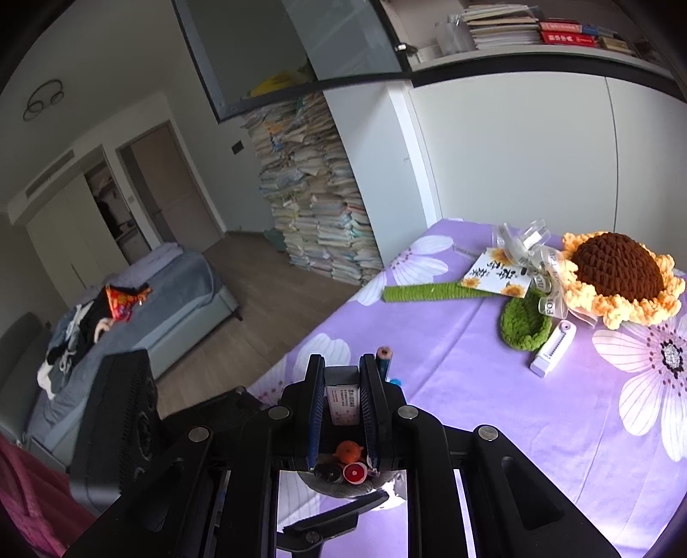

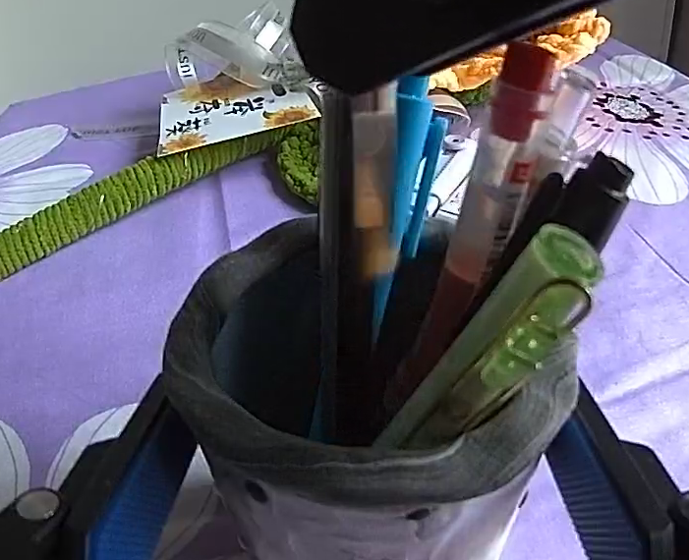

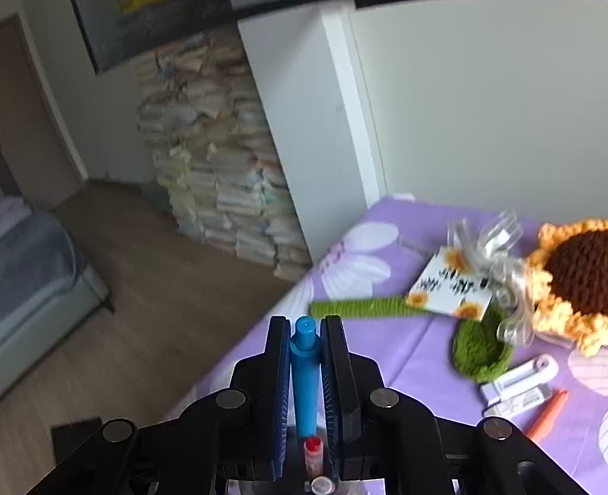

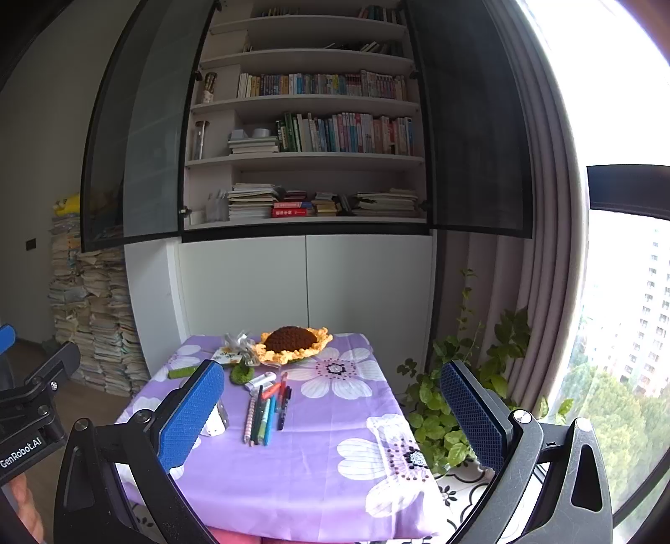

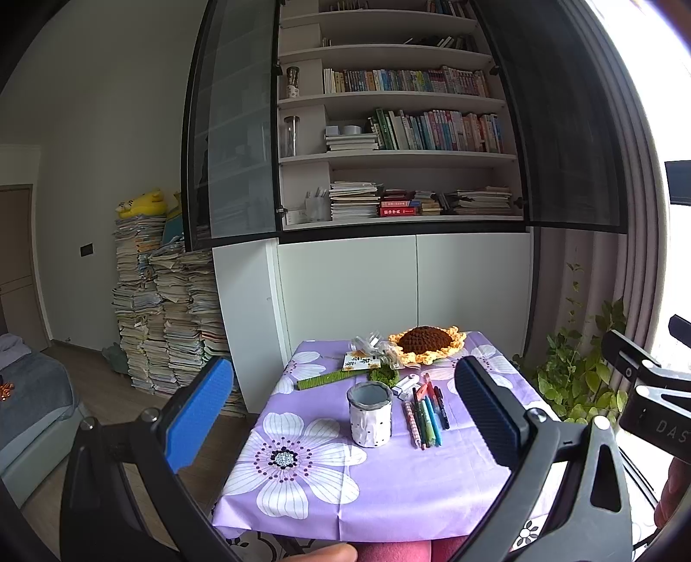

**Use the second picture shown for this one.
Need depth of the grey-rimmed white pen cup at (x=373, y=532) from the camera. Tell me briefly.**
0.08m.

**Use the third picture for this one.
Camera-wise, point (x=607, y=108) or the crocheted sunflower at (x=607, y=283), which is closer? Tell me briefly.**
The crocheted sunflower at (x=607, y=283) is closer to the camera.

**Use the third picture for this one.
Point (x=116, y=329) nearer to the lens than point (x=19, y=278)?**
no

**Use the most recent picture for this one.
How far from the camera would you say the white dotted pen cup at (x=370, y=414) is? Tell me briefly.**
Somewhere near 0.36m.

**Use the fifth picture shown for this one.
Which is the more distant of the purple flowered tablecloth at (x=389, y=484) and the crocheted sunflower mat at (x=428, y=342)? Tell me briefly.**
That would be the crocheted sunflower mat.

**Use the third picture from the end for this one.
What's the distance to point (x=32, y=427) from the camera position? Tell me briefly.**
Its depth is about 0.95m.

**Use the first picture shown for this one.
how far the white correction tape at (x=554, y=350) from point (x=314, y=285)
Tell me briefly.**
It comes to 1.37m.

